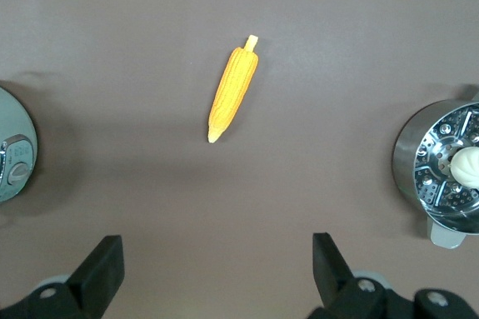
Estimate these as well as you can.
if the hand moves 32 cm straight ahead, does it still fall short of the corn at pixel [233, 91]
yes
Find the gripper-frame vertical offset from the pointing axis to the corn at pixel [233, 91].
up by 6.3 cm
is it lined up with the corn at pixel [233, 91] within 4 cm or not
no
